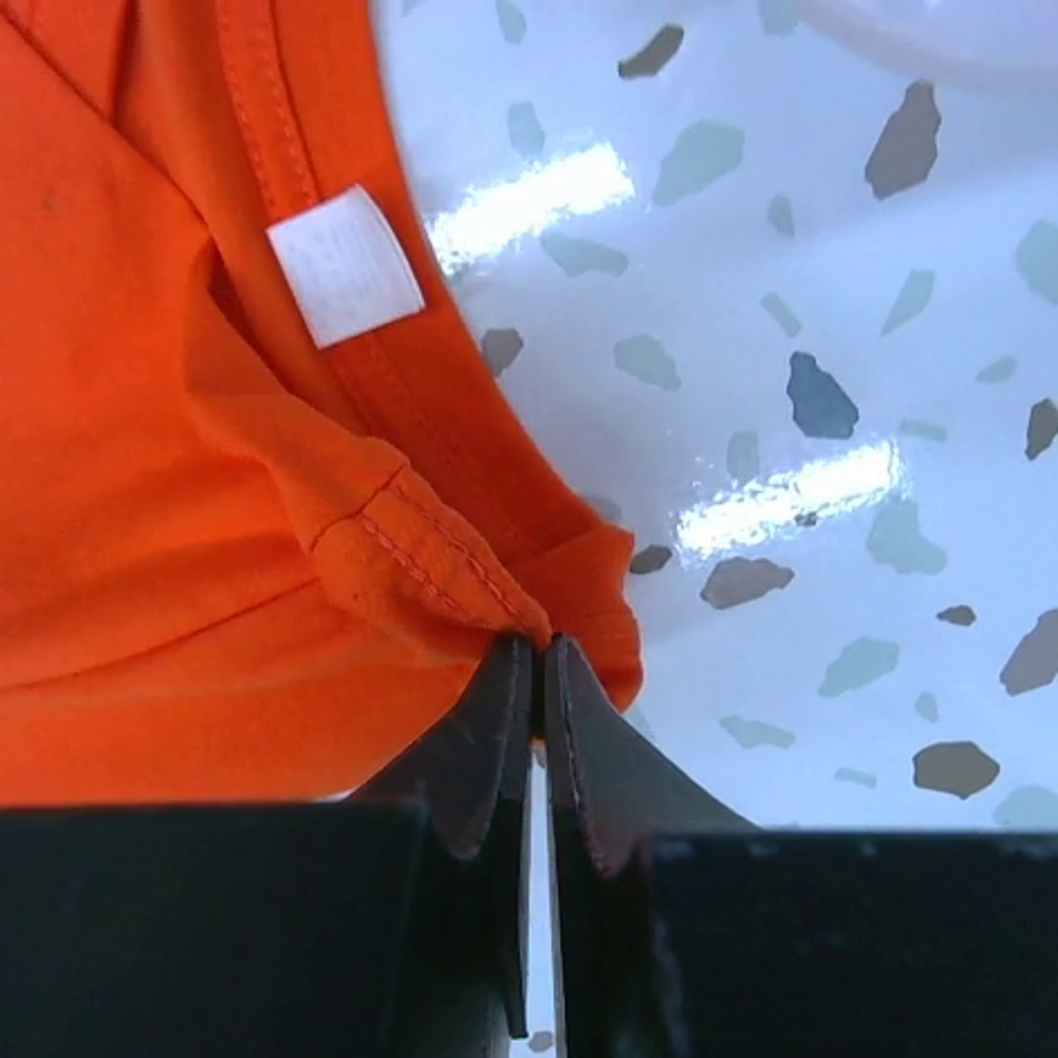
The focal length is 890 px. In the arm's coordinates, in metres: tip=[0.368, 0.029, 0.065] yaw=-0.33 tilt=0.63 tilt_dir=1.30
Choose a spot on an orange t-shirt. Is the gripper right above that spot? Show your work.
Orange t-shirt: at (149, 548)
Where the gripper would land: (550, 585)
Error right in the picture ≈ -0.089 m
Error up in the picture ≈ 0.007 m
Picture right, in the arm's axes = (cos(yaw), sin(yaw)) = (cos(-0.33), sin(-0.33)) = (0.946, -0.324)
Picture up, in the arm's axes = (-sin(yaw), cos(yaw)) = (0.324, 0.946)
Move = error right × picture right + error up × picture up = -0.089 × (0.946, -0.324) + 0.007 × (0.324, 0.946) = (-0.082, 0.035) m
Target = tip + move = (0.368, 0.029) + (-0.082, 0.035) = (0.286, 0.064) m
Distance to move = √((-0.082)² + 0.035²) = 0.089 m
Lined up (within 0.02 m)? 0.089 ≥ 0.02, so no
